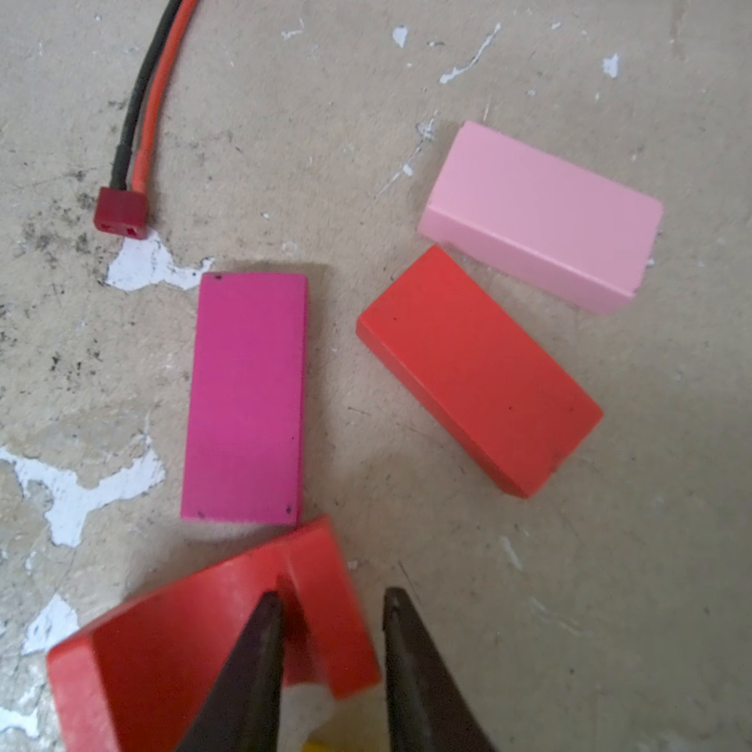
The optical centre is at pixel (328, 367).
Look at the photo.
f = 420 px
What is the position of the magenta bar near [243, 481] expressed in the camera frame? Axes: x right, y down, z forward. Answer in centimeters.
(-2.2, 2.5, 10.3)

